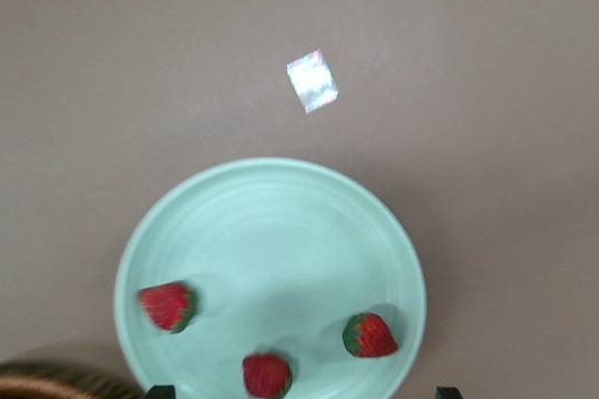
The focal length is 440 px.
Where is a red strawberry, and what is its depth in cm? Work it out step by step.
Position in the image: (367, 336)
Edge pixels: (343, 335), (391, 335)
Size in the image = 391 − 343 = 48 px
Actual size ≈ 3.3 cm
Depth = focal length × actual size ÷ size in the image = 440 × 3.3 ÷ 48 = 30.2 cm
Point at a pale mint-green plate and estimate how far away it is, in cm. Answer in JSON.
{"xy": [287, 249], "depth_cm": 30.1}
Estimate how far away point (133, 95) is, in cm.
28.0
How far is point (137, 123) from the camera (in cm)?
28.3
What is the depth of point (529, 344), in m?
0.330
